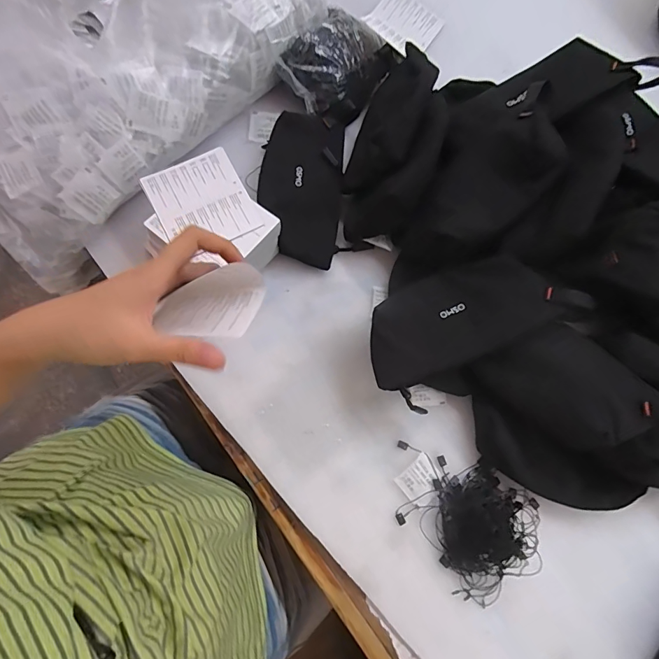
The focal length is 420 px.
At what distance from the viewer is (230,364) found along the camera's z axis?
1.436 feet

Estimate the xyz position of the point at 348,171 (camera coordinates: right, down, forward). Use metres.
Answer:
(0.022, -0.187, 0.497)

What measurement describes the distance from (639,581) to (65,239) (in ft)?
2.23

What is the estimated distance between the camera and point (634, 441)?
1.200 ft

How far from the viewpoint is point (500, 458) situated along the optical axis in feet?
1.39

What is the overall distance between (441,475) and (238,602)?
0.23 meters

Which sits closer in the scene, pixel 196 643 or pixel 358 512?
pixel 196 643

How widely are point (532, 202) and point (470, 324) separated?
0.14 metres

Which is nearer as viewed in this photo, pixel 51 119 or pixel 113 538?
pixel 113 538

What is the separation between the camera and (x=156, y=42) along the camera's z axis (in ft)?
1.48

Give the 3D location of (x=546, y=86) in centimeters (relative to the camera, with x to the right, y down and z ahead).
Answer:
(22.4, -25.0, 43.2)

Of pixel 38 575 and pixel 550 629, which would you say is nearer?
pixel 38 575

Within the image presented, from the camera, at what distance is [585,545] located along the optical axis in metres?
0.42

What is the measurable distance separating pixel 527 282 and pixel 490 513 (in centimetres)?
22.4

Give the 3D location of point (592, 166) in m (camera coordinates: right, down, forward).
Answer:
(0.254, -0.157, 0.405)

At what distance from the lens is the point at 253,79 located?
0.49 m

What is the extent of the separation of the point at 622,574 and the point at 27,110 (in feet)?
2.44

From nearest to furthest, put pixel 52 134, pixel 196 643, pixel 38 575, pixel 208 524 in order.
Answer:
1. pixel 38 575
2. pixel 196 643
3. pixel 208 524
4. pixel 52 134

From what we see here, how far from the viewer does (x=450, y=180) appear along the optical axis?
0.45 m

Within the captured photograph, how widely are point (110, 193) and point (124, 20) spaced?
17.7 cm

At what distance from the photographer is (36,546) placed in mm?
262

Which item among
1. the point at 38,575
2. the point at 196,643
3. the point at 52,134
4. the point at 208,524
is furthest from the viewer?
the point at 52,134

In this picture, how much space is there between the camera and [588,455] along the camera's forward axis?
0.38 m
